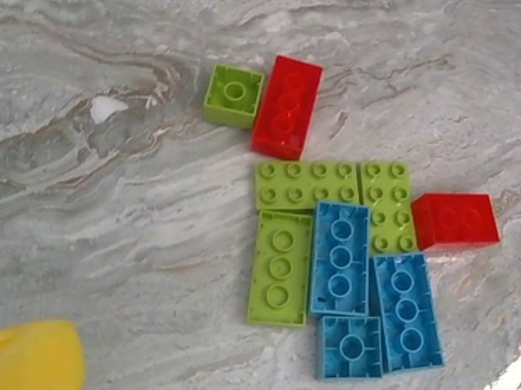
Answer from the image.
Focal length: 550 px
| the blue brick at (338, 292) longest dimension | 6.4 cm |
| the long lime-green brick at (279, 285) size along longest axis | 6.4 cm |
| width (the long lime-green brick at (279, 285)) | 3.1 cm |
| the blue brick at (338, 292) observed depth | 30.4 cm |
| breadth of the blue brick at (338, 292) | 3.1 cm |
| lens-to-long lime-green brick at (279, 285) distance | 30.1 cm |
